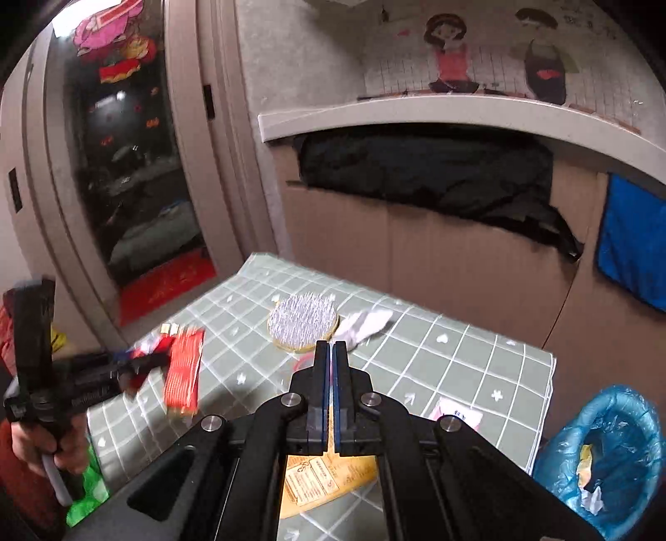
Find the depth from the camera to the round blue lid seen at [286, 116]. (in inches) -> Round blue lid not found.
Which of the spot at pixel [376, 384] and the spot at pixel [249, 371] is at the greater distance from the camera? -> spot at pixel [249, 371]
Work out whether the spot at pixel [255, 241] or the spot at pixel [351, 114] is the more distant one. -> spot at pixel [255, 241]
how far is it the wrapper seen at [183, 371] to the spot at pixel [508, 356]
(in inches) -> 14.4
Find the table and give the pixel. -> [458, 358]
